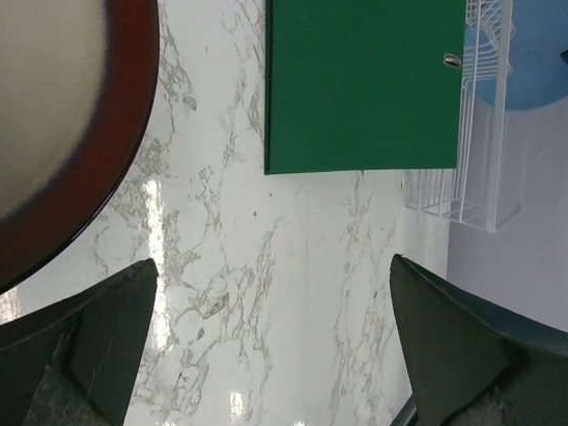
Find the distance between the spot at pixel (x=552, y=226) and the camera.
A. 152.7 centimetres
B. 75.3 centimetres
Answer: B.
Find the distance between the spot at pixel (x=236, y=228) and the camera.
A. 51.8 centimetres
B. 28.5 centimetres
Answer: B.
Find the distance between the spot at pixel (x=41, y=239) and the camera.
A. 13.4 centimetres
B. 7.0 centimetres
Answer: A.
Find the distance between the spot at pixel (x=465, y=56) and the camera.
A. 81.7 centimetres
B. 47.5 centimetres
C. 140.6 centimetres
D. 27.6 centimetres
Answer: B.
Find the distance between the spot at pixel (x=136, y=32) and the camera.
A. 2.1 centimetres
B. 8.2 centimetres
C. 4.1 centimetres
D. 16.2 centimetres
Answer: D.
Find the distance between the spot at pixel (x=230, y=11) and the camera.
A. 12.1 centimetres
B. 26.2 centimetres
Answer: B.
